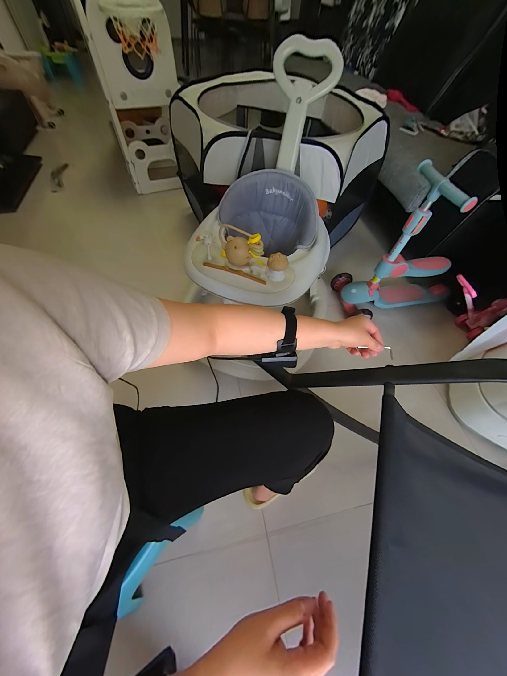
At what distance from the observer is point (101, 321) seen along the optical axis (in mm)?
196

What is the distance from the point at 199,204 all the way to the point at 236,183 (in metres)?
0.791

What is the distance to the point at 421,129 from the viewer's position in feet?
4.281

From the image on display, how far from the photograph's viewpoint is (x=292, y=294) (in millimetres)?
682

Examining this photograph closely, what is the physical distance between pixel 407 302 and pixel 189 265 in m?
1.033

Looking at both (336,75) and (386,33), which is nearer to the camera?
(336,75)

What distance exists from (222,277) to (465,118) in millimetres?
1652

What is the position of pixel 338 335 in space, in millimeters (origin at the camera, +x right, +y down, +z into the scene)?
(148, -5, 421)

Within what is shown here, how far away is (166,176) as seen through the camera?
4.979 ft

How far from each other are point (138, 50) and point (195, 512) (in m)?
1.711

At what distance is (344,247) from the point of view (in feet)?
4.652

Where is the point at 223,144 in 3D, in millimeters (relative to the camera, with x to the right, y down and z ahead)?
(-104, -667, 827)

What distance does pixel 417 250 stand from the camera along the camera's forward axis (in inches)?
41.74

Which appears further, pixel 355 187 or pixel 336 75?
pixel 355 187

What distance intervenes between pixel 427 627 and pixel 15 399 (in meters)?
0.965

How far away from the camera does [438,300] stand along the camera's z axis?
3.819 ft

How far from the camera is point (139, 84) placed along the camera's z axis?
46.41 inches

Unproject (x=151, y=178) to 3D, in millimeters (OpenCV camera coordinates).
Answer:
(-639, -1001, 1504)

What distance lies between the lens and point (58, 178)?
1450 millimetres

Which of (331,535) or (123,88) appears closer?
(331,535)

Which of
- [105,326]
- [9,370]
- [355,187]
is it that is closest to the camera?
[9,370]

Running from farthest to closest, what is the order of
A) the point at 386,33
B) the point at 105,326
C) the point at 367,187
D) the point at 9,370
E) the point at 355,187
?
1. the point at 386,33
2. the point at 367,187
3. the point at 355,187
4. the point at 105,326
5. the point at 9,370

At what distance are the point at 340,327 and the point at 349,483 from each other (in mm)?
579
